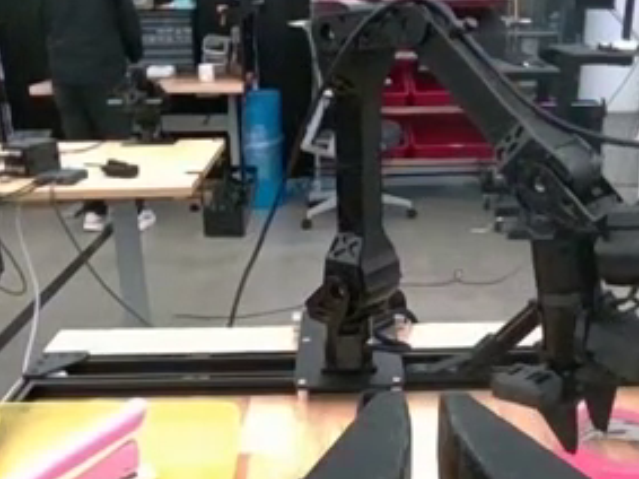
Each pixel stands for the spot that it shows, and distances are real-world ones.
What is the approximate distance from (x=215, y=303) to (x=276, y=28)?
1.842 metres

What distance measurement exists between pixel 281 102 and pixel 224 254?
1.077 meters

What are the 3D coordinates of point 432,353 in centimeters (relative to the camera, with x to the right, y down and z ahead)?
(13.5, 13.7, 85.9)

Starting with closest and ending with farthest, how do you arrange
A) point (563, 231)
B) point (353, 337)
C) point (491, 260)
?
point (563, 231), point (353, 337), point (491, 260)

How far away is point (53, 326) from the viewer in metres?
2.988

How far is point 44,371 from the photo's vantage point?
0.856 meters

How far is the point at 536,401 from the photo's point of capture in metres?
0.599

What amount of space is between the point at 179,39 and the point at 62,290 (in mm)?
1578

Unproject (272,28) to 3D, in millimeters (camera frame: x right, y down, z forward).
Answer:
(-256, -1169, 4216)

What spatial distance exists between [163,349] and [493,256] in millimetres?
2847

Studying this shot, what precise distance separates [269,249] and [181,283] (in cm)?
57.4

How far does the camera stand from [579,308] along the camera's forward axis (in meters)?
0.616

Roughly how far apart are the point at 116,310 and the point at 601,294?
272.5cm

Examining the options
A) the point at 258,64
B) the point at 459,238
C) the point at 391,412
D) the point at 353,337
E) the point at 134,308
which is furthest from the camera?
the point at 258,64

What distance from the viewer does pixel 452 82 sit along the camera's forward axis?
658 mm

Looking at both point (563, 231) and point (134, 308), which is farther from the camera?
point (134, 308)

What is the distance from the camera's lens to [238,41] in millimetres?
4037

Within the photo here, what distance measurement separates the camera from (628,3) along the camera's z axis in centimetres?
352.2

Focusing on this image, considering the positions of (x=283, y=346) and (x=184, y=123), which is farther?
(x=184, y=123)

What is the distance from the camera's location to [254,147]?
162.97 inches

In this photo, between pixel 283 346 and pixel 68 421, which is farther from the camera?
pixel 283 346

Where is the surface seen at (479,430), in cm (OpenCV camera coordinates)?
(2.0, 2.3, 8.7)

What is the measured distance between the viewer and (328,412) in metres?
0.792
